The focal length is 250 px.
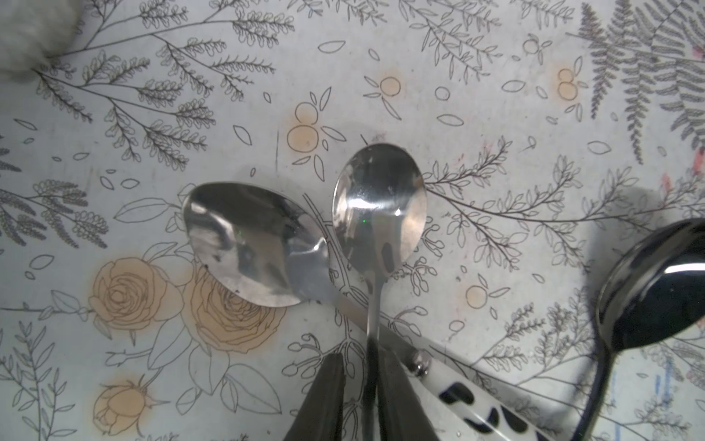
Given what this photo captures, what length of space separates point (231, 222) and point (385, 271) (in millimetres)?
59

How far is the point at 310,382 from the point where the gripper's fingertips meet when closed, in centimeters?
2.0

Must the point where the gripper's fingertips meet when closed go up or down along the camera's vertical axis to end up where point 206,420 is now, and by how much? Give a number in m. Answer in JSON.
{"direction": "down", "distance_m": 0.021}

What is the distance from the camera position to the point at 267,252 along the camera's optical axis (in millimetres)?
90

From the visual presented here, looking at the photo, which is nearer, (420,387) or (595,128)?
(420,387)

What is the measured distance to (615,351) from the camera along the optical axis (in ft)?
0.32

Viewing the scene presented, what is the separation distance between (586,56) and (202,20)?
0.542 feet

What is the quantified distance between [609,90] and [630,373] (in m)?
0.12

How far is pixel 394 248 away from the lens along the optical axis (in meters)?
0.09

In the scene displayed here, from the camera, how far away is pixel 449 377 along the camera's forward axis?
8.9 cm

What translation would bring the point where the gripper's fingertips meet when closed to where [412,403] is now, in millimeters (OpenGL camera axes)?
(15, 3, 25)

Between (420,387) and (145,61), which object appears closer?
(420,387)

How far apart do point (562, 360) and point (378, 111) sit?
0.406ft

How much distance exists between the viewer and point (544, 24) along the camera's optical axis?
109 mm

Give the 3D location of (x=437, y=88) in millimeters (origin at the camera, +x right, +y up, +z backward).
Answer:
(34, 53, -106)

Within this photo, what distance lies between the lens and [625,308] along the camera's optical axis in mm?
93

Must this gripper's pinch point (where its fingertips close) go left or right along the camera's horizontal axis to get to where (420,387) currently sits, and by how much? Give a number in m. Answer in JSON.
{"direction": "right", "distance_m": 0.019}

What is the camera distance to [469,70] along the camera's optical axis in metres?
0.11

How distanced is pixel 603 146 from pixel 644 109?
26 millimetres

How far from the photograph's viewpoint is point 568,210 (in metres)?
0.11

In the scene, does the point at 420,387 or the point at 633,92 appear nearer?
the point at 420,387

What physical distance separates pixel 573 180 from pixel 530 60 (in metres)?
0.05

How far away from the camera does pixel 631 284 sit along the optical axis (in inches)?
3.60

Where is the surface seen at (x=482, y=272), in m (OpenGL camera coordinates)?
(0.052, -0.020, -0.103)

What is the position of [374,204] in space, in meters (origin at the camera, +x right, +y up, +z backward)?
(0.007, 0.006, -0.091)
